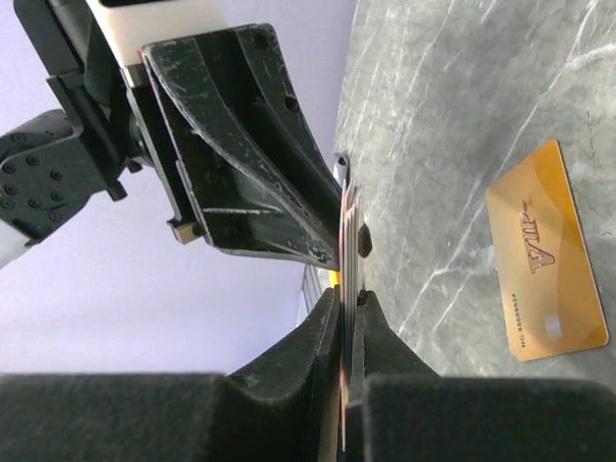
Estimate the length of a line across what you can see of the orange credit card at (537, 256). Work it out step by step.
True size: about 8.7 cm
Edges: (515, 167), (562, 353)
Size in the image = sqrt((562 - 515)^2 + (353 - 167)^2) = 192 px
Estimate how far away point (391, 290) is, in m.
0.361
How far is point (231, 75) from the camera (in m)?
0.209
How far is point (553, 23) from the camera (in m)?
0.189
